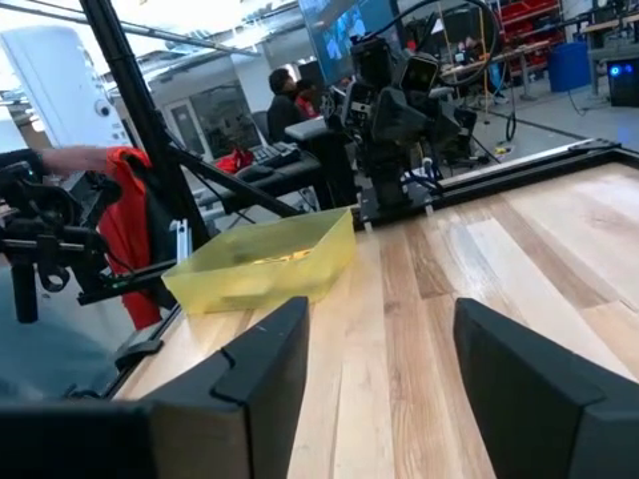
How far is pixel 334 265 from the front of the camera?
23.81 inches

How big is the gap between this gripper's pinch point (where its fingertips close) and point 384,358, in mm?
314

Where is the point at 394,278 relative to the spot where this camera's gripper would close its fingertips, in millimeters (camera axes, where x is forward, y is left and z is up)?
(443, -81, -31)

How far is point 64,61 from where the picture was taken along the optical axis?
13.441ft

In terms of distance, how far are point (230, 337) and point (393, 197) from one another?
0.370 m

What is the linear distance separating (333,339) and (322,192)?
871 millimetres

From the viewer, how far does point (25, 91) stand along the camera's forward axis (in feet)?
12.660

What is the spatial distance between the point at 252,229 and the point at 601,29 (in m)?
5.713

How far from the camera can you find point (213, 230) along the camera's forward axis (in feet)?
2.716

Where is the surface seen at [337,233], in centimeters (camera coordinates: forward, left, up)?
(61.3, -2.6, 0.9)

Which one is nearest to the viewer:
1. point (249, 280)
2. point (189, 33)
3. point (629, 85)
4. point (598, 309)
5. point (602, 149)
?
point (598, 309)

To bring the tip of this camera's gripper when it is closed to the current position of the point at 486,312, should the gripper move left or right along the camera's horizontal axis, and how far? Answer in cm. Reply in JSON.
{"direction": "right", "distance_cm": 2.0}

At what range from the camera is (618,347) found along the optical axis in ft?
1.046

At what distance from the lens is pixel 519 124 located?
4.743 m

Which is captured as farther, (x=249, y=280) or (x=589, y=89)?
(x=589, y=89)

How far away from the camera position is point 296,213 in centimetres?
75.9

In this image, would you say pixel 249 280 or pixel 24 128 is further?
pixel 24 128

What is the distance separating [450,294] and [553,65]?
603.0 centimetres

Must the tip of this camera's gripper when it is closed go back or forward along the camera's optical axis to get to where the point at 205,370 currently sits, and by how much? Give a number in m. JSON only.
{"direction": "back", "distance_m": 0.039}

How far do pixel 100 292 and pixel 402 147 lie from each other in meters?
0.632

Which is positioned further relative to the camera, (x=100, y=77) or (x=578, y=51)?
(x=578, y=51)

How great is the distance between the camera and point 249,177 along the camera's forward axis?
1.215 metres

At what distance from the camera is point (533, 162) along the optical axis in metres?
0.741

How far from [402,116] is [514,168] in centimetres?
32.6

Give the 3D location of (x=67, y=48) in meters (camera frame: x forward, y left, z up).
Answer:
(4.126, 2.345, 1.781)

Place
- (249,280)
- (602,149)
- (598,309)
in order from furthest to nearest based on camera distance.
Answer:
(602,149), (249,280), (598,309)

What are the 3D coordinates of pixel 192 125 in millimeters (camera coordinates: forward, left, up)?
(5117, 1475, 1328)
